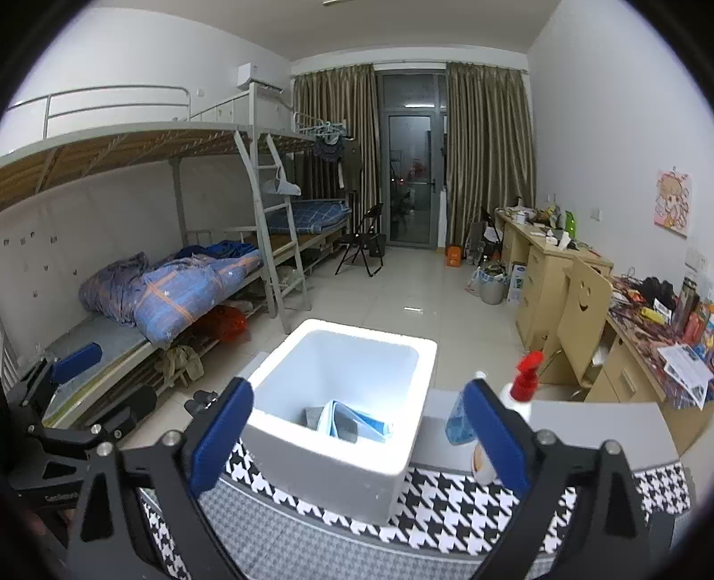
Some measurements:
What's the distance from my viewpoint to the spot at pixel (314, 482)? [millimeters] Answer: about 223 millimeters
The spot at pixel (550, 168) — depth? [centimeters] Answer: about 218.2 centimeters
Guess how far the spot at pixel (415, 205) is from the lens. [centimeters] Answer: about 358.6 centimeters
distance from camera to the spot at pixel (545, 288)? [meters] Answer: about 1.406 meters
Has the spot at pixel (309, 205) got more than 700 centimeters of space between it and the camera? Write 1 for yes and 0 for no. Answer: 0
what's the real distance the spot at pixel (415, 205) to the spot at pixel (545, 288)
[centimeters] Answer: about 255.1 centimeters
